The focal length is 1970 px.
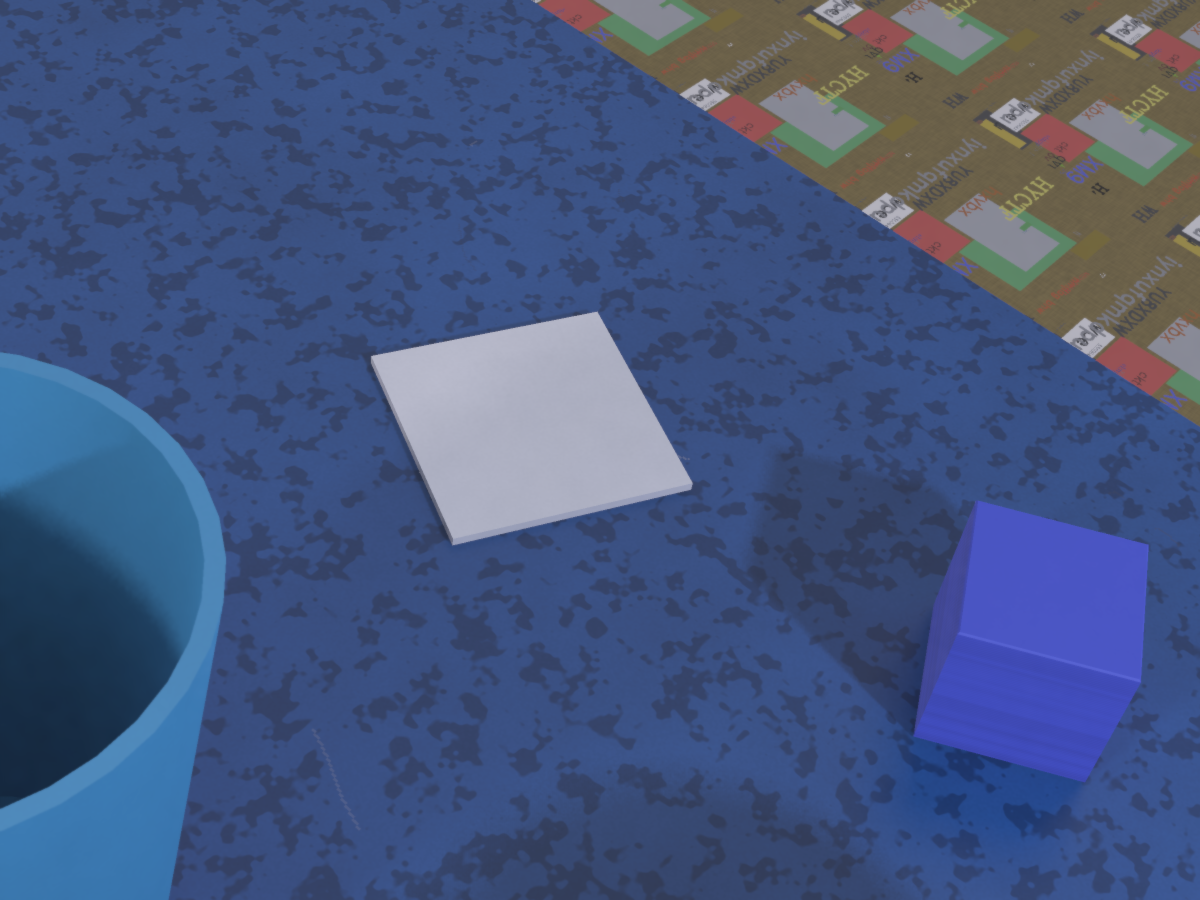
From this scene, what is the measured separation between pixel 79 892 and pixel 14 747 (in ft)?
0.279

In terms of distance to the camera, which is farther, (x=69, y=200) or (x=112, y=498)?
(x=69, y=200)

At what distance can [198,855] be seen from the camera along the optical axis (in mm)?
363

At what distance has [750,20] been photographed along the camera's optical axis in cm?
188.1

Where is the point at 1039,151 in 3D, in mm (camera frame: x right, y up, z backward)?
(401, 272, -1799)

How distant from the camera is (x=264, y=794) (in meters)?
0.373

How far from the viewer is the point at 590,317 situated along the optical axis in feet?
1.537

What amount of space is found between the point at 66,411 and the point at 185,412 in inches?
5.38

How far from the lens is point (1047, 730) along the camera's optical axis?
0.389 metres

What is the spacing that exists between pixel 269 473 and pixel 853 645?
13.0cm

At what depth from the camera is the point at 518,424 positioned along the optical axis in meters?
0.442

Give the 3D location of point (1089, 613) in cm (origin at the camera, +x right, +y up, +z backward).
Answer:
(9.5, -3.2, -38.2)

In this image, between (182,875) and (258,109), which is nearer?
(182,875)

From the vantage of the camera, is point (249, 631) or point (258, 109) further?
point (258, 109)

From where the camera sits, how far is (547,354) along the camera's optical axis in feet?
1.503

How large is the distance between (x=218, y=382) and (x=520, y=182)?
0.103 metres

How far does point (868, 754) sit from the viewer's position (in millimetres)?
397
